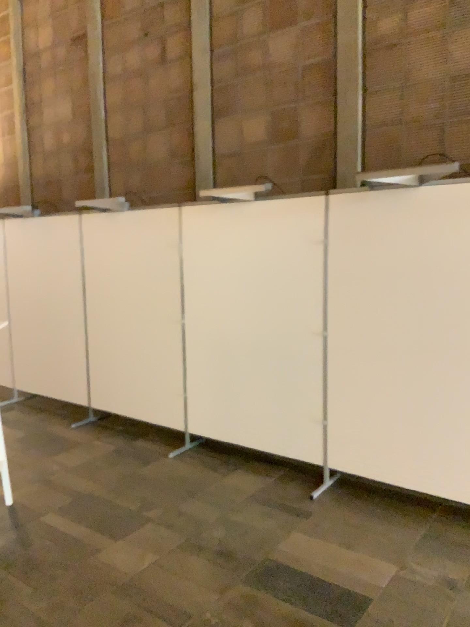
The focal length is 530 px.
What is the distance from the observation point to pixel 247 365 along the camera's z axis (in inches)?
151

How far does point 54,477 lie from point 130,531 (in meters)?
0.97

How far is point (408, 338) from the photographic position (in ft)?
10.2

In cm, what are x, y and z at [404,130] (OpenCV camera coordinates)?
(104, -108, 323)

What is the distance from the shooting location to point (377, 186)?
323cm

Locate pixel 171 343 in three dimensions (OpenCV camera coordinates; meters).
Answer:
(-0.51, 0.29, 4.25)

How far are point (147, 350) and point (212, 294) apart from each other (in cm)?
89

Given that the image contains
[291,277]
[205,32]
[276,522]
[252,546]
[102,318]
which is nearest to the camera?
[252,546]

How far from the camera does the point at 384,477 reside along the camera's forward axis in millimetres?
3289

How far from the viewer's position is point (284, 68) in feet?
12.0

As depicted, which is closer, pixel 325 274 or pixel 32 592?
pixel 32 592

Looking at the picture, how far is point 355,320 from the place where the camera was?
330 cm

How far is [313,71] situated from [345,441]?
247 centimetres

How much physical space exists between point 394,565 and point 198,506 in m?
1.20

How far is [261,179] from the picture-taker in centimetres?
387

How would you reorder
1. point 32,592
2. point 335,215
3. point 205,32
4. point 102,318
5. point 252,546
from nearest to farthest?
point 32,592 < point 252,546 < point 335,215 < point 205,32 < point 102,318

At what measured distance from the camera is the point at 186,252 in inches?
160

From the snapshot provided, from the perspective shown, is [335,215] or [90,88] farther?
[90,88]

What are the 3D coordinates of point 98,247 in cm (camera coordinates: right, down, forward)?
(-121, -52, 467)

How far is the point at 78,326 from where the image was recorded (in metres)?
4.95

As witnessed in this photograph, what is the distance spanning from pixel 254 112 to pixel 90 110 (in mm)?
1912

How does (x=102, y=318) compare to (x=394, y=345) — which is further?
(x=102, y=318)

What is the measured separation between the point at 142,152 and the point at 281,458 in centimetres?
279
